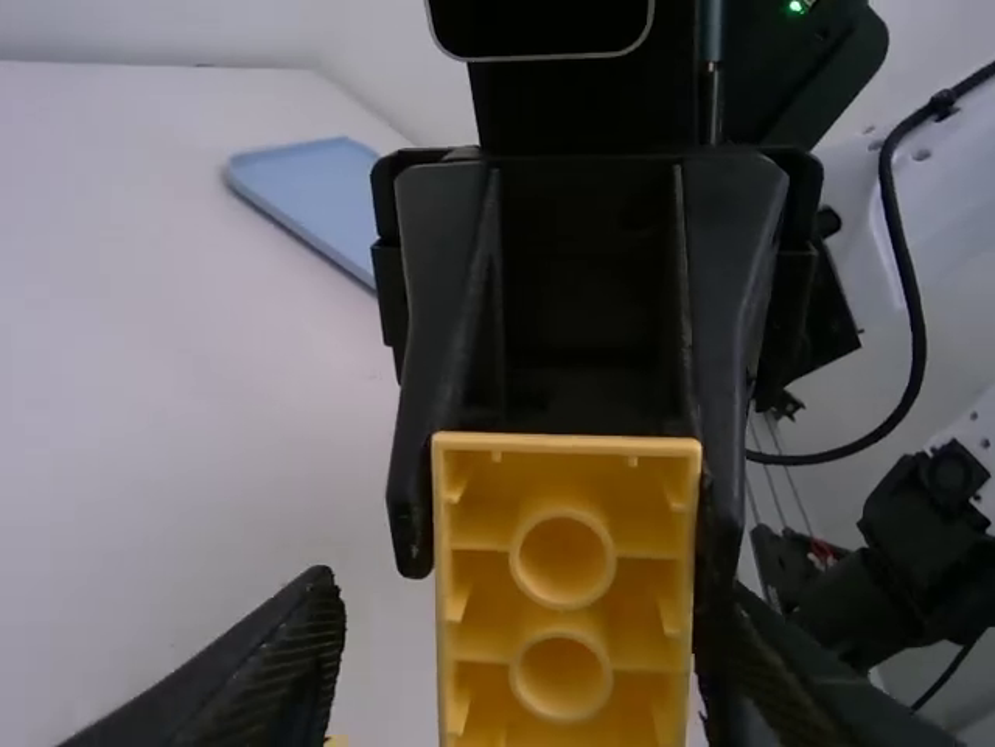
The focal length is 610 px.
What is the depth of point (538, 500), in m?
0.077
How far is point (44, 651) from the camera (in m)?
0.206
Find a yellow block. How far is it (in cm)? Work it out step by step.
Position in the image: (565, 533)
Opposite edges: (437, 589), (692, 589)
Apparent size = 692 - 437 = 255 px
True size ≈ 3.2 cm
Depth = focal length · true size / apparent size = 610 · 3.2 / 255 = 7.7 cm
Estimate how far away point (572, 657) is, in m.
0.080
